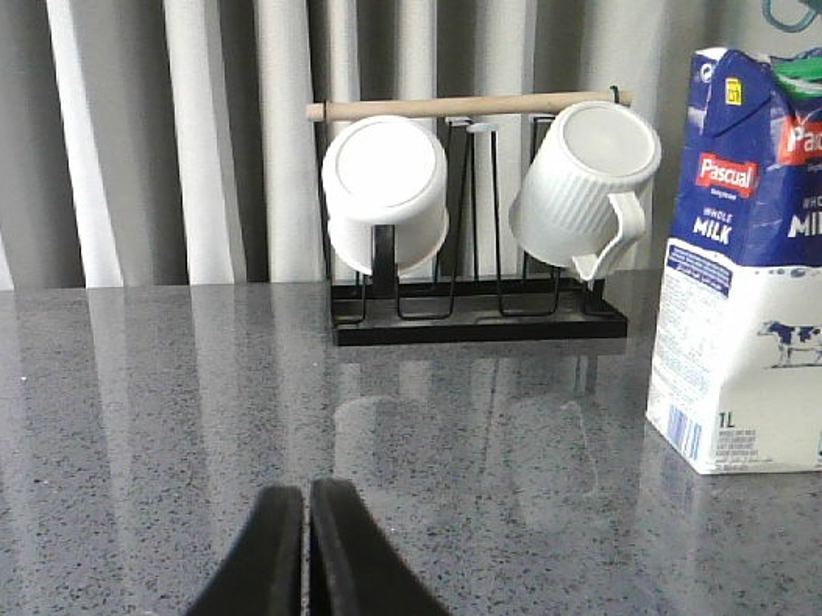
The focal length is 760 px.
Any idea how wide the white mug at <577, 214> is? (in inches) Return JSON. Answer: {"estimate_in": 3.3}
